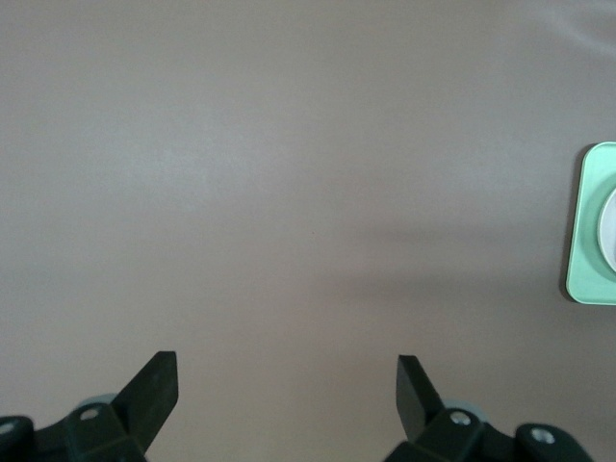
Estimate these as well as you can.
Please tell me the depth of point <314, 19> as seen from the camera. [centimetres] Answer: Looks like 57.4 cm.
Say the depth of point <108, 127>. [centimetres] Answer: Its depth is about 58.9 cm.
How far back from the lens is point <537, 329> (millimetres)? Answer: I'd say 629 mm.
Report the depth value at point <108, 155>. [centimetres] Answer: It's about 59.4 cm away.
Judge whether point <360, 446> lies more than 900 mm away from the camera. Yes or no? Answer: No
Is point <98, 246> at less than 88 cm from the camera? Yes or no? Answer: Yes
